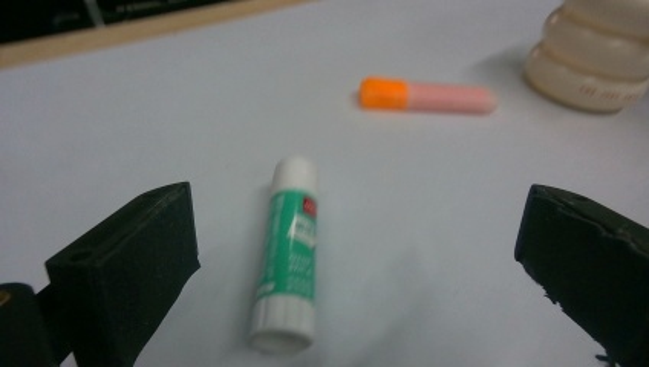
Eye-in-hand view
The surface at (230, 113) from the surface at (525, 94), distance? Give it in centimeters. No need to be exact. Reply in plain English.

Approximately 27 cm.

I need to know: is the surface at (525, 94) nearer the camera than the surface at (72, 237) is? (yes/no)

no

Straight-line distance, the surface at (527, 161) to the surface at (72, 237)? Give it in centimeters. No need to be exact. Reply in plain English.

About 29 cm, straight-line.

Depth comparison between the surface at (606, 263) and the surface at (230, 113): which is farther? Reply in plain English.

The surface at (230, 113).

